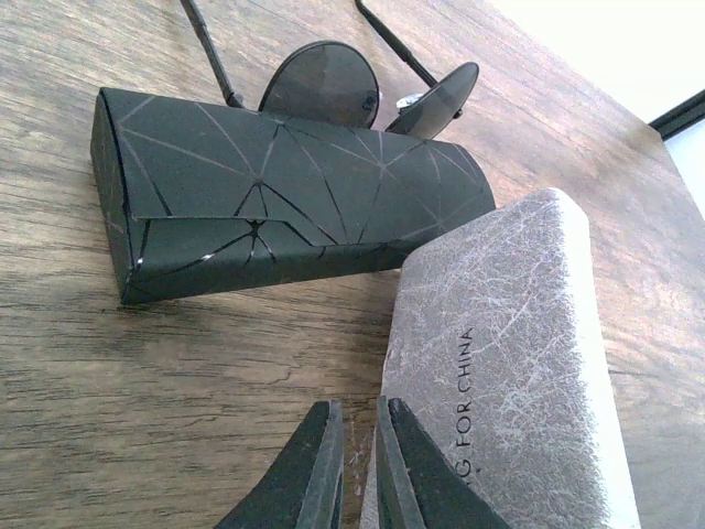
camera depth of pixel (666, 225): 488 millimetres
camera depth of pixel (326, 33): 251 millimetres
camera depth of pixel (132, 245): 107 millimetres
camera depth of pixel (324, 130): 157 millimetres
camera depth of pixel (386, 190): 161 millimetres
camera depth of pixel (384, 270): 191 millimetres
